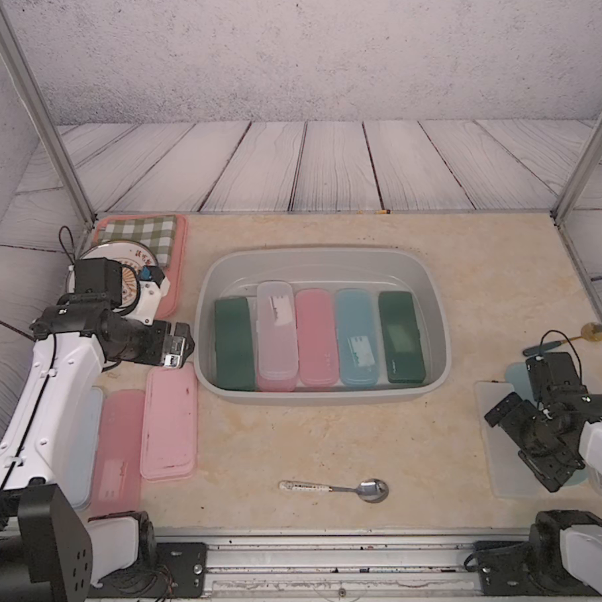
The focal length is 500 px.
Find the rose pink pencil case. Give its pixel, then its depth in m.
(116, 477), 0.824 m
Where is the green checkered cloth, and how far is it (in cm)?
(158, 234), 117.5 cm
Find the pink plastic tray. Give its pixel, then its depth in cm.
(181, 224), 120.8 cm
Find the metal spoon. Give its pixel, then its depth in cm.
(373, 490), 80.2 cm
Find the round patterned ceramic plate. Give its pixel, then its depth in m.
(130, 255), 1.121 m
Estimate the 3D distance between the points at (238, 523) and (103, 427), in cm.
28.9
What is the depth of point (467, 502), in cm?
81.3
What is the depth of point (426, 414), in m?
0.910
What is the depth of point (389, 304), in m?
1.049
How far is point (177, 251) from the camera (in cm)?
115.4
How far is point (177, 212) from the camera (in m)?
1.265
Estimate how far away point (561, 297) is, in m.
1.075
